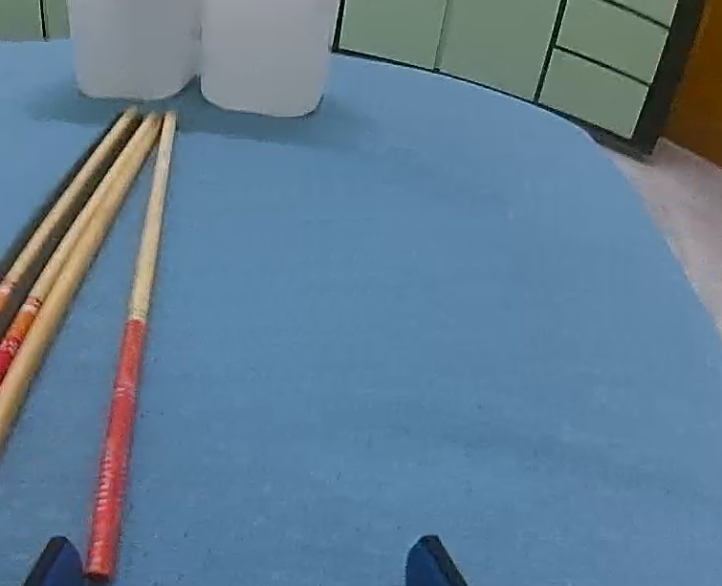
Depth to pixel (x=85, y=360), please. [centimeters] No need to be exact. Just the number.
15
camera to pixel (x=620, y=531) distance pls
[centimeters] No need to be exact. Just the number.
15
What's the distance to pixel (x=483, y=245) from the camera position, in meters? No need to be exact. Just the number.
0.24
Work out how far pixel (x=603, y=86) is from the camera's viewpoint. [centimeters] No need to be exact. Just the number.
187
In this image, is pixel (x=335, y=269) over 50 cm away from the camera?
no
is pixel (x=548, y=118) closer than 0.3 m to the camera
no
